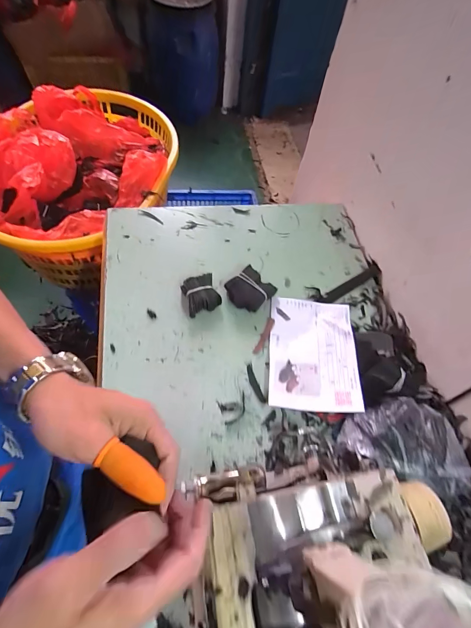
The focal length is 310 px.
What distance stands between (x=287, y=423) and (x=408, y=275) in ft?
1.224

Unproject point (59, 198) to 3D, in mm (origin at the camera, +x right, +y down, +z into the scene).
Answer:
(-476, -311, 851)

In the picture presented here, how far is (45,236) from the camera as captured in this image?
701 mm

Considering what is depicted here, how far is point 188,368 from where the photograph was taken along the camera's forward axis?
522 millimetres

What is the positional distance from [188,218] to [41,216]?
0.425 metres

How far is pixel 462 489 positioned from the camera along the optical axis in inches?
16.77

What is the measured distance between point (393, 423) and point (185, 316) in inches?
14.42

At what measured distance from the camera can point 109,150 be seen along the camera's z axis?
2.907ft

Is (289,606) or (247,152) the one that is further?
(247,152)

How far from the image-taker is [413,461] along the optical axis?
16.69 inches

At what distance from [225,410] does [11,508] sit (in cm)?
30.2

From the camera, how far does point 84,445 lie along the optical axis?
0.215m

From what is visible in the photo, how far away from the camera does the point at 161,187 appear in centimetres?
84.5

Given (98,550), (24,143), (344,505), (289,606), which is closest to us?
(98,550)

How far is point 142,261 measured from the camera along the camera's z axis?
612 millimetres

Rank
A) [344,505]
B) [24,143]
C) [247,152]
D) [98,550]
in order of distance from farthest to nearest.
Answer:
[247,152] → [24,143] → [344,505] → [98,550]

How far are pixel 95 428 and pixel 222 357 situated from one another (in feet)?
1.066

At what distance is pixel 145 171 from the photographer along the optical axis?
77.8cm

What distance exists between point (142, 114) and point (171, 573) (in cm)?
107.4

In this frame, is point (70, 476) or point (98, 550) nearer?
point (98, 550)

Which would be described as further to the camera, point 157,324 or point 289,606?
point 157,324

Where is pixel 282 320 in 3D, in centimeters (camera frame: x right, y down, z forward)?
(8.5, 1.2, 57.8)

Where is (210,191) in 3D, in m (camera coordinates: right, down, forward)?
(-0.094, -0.457, 1.173)
